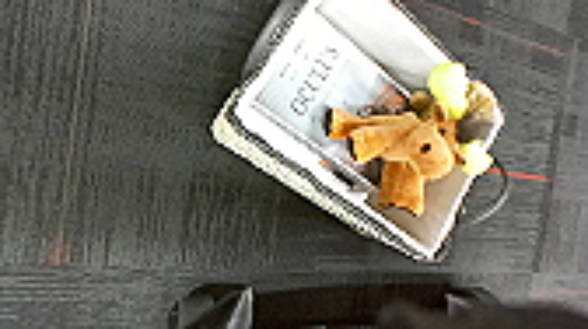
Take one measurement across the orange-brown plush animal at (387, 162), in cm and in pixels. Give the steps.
Real size: about 13.1 cm
Opposite edges: (378, 198), (399, 116)
Size in the image = sqrt((399 - 378)^2 + (198 - 116)^2) = 85 px
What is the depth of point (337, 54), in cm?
49.1
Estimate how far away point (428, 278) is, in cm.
71.5
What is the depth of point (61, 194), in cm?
46.4
